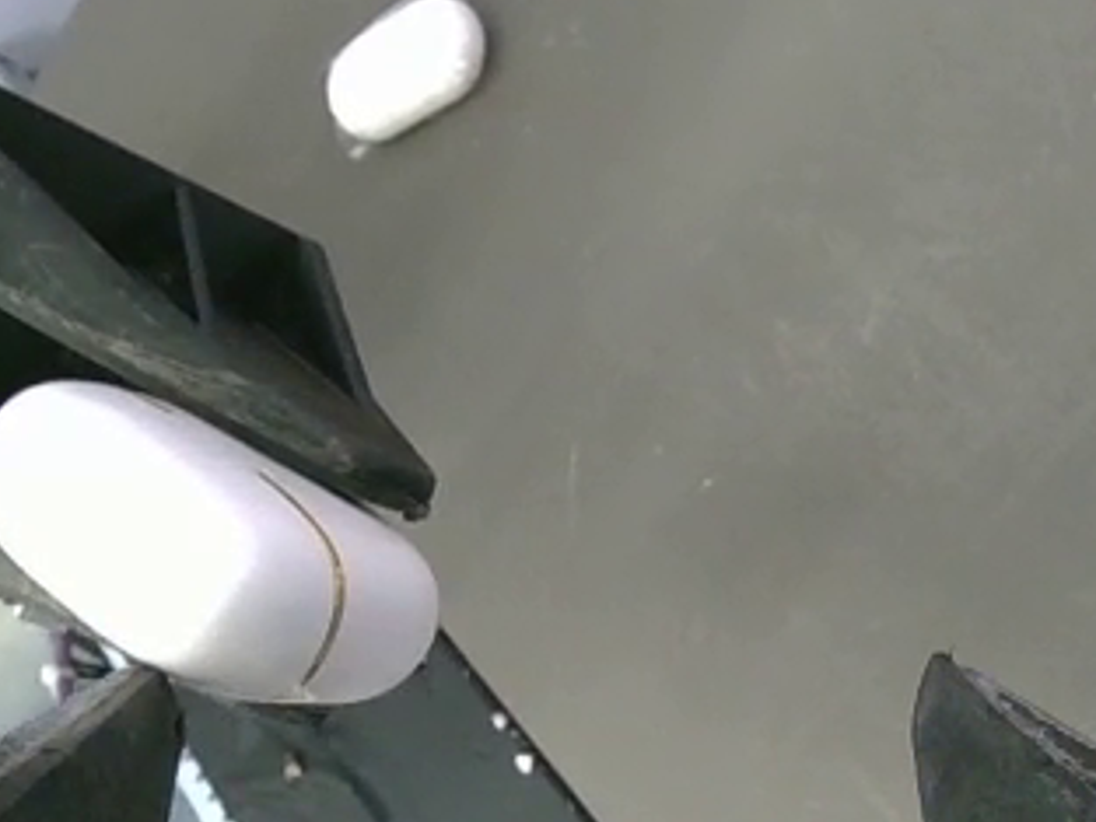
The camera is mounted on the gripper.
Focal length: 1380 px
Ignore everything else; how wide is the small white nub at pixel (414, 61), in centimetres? 4.0
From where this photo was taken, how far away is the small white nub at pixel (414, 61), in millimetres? 488
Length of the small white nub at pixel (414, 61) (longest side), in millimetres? 64
